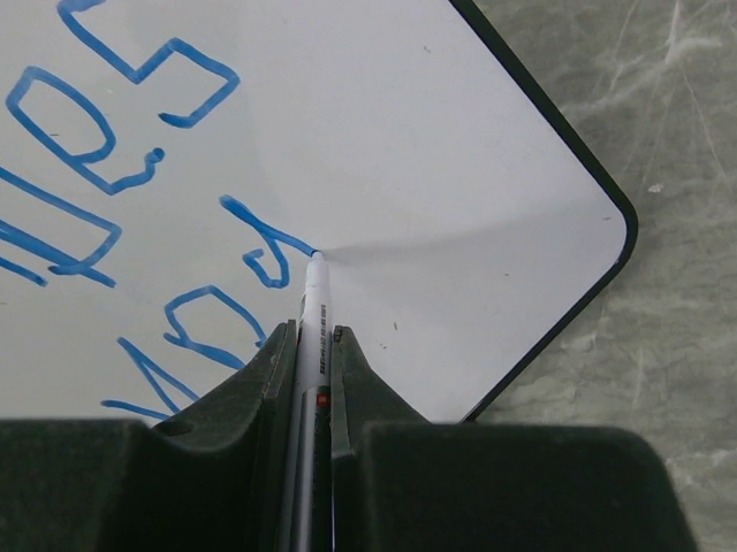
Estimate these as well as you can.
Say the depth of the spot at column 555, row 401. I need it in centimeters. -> Around 26.0 cm
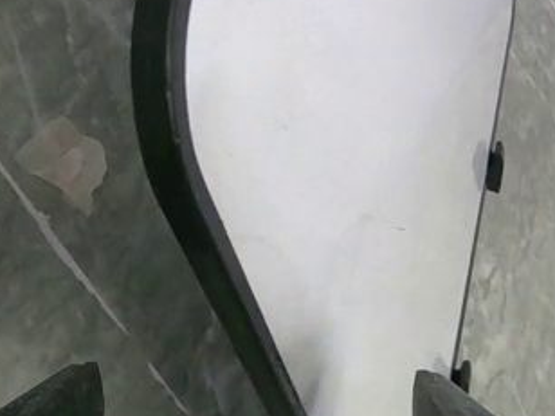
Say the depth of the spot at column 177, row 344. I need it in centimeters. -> Around 30.5 cm
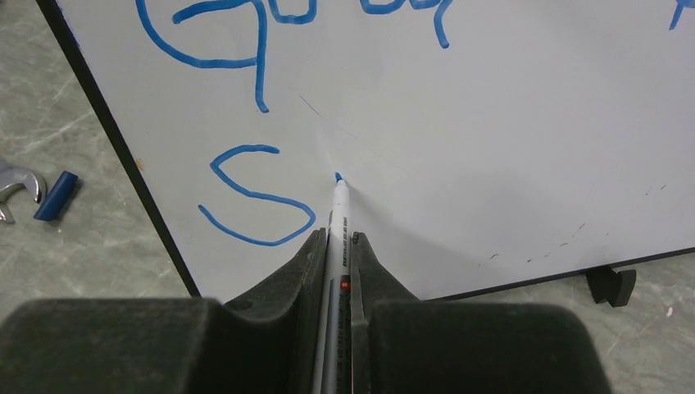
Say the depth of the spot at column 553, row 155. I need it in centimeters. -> Around 20.9 cm
